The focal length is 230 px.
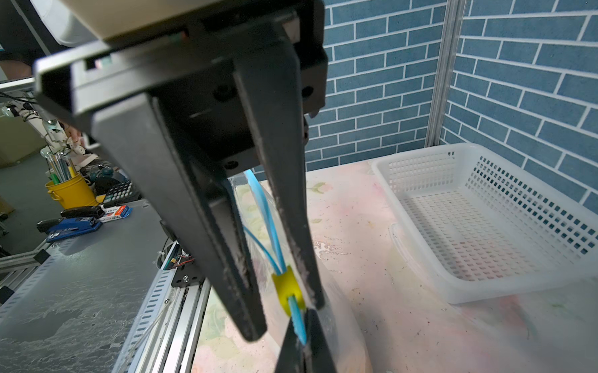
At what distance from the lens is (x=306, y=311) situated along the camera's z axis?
0.292 ft

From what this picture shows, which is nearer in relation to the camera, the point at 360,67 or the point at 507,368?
the point at 507,368

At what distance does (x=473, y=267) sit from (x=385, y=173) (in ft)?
0.810

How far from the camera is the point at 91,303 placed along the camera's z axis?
491 millimetres

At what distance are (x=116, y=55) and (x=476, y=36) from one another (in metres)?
0.790

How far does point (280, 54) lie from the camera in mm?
67

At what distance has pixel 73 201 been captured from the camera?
783mm

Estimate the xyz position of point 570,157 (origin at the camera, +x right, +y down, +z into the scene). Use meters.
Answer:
(0.506, -0.051, 0.416)

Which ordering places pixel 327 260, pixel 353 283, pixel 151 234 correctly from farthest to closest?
pixel 151 234 > pixel 327 260 > pixel 353 283

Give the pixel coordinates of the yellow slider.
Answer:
(287, 290)

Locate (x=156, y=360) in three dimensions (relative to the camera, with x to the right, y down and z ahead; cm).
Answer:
(-23.9, 27.4, 37.4)

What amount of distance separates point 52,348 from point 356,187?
73.4 cm

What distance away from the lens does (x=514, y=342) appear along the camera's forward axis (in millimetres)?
313

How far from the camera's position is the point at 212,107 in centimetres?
7.9

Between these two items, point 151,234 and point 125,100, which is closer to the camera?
point 125,100

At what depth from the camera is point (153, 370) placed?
0.364m

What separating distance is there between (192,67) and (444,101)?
2.807ft

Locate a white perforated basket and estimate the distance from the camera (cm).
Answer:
[430, 171], 55.0 cm

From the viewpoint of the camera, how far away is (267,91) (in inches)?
2.66
